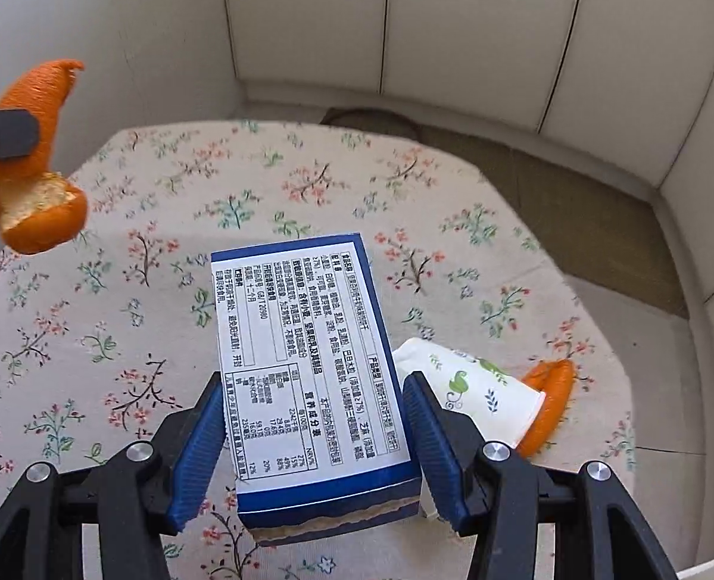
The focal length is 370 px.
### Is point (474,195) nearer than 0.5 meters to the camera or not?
yep

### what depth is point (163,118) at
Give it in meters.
around 0.640 meters

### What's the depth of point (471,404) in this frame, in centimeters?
around 17.0 centimeters

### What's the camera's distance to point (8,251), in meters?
around 0.256 meters

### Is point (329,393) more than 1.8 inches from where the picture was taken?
yep

